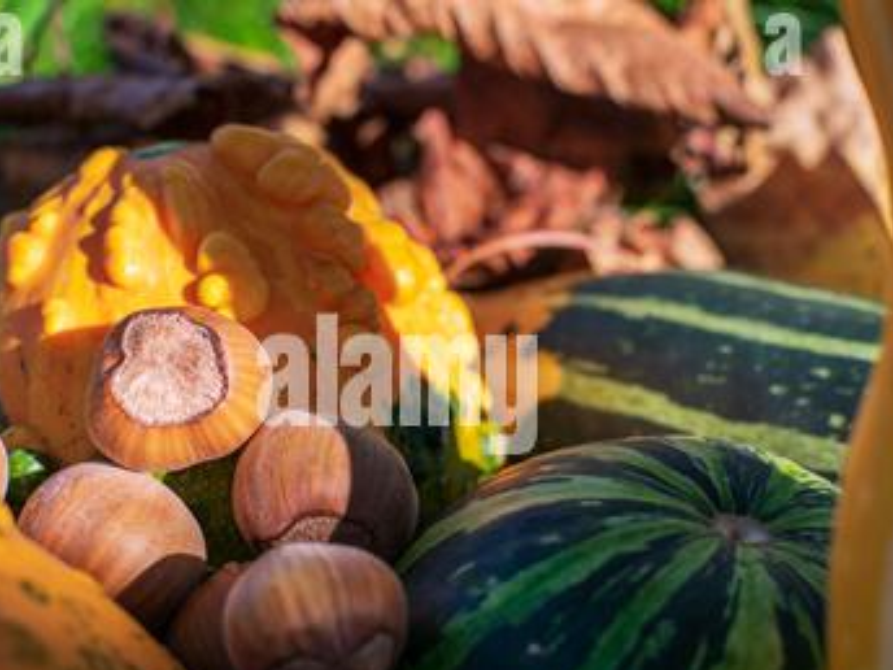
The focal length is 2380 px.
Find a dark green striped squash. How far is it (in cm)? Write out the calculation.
Position in the image: (624, 614)
Opposite edges: (406, 655), (826, 572)
Size in pixels = √((826 − 406)² + (655 − 572)²) = 428 px
True size ≈ 5.4 cm
Distance from the camera = focal length × true size / size in pixels = 2380 × 5.4 / 428 = 30.0 cm
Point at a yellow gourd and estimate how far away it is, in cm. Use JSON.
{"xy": [193, 255], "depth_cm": 35.6}
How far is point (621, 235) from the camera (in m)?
0.508
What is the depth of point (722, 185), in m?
0.530
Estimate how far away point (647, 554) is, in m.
0.303
